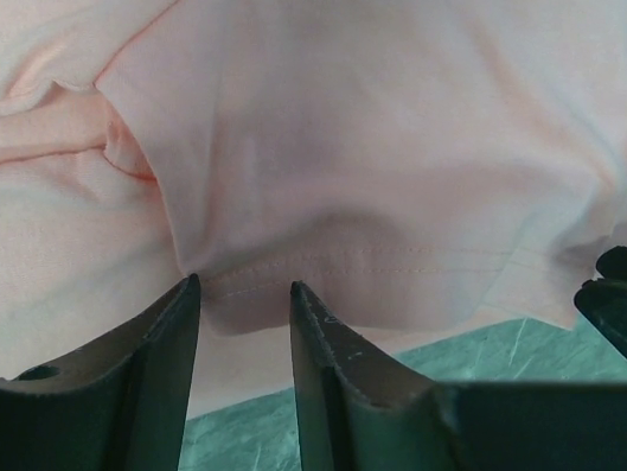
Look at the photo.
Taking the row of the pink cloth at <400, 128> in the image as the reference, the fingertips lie below it.
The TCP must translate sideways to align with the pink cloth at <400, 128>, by 5.1 centimeters to the right.
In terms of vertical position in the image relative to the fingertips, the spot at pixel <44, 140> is further up.
